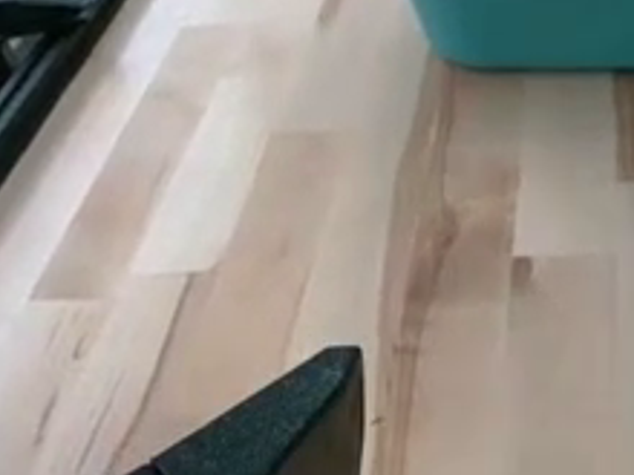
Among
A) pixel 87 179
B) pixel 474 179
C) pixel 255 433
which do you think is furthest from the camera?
pixel 87 179

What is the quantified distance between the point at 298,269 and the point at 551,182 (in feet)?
0.390

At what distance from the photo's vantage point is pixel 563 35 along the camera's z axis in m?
0.440

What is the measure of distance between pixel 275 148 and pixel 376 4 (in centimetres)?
13.4

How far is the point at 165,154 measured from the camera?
50.4cm

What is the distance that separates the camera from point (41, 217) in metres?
0.491

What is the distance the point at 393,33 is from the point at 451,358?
0.240 metres

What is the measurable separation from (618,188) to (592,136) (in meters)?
0.038

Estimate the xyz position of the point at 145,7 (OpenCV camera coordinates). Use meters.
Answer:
(-0.106, -0.148, 0.626)

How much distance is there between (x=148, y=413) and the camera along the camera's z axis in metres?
0.380

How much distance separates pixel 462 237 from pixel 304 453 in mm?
324

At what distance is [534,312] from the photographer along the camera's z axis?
360mm

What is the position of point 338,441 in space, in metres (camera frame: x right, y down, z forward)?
(0.003, 0.020, 0.094)

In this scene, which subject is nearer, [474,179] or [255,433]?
[255,433]

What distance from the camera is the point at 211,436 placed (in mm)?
85

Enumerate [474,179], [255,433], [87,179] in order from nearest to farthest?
[255,433], [474,179], [87,179]

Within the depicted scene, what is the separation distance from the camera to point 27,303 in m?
0.446

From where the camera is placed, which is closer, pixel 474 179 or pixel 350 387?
pixel 350 387

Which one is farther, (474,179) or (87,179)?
(87,179)

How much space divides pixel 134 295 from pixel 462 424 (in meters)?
0.169

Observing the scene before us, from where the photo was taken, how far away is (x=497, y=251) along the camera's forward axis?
0.389 meters

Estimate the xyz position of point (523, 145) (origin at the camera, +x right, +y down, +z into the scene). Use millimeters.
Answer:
(98, -44, 435)

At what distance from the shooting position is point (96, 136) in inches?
20.91
